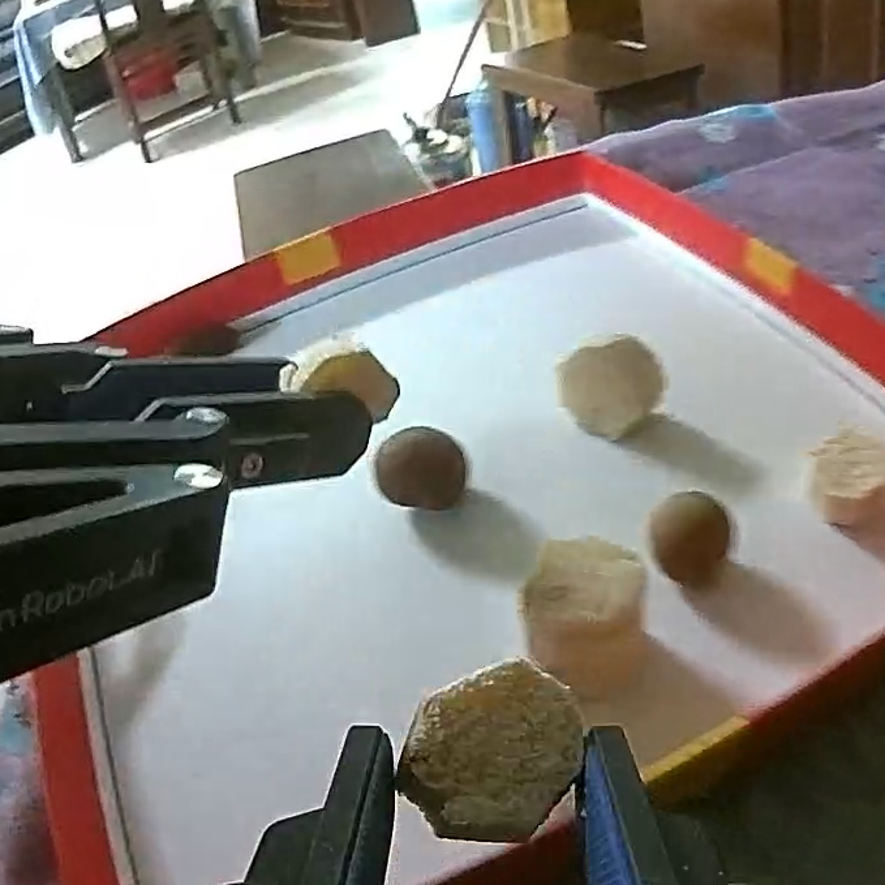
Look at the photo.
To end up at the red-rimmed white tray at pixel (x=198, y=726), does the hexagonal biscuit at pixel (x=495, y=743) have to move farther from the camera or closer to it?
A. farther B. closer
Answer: A
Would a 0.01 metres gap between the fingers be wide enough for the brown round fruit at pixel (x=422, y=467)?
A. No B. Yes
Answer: A
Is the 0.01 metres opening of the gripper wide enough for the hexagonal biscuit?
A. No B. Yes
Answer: A
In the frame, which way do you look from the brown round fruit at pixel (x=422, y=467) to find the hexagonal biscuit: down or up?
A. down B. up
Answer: A
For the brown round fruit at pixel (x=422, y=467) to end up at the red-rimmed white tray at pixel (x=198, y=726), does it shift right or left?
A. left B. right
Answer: A
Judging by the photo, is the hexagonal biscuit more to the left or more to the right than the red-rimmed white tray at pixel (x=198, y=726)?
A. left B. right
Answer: B
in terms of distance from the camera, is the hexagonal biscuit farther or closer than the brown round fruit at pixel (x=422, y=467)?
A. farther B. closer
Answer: B
